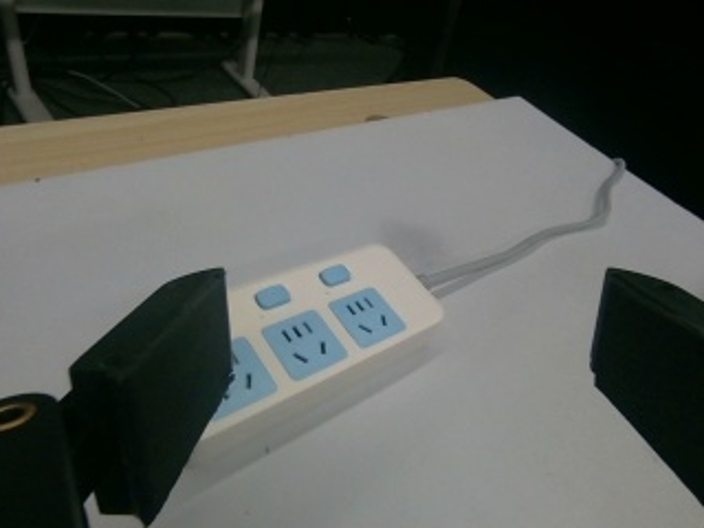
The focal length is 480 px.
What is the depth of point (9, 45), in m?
1.286
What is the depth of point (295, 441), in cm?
23.9
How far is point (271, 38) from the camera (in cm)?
207.8
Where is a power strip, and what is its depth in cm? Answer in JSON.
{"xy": [333, 322], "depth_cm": 25.9}
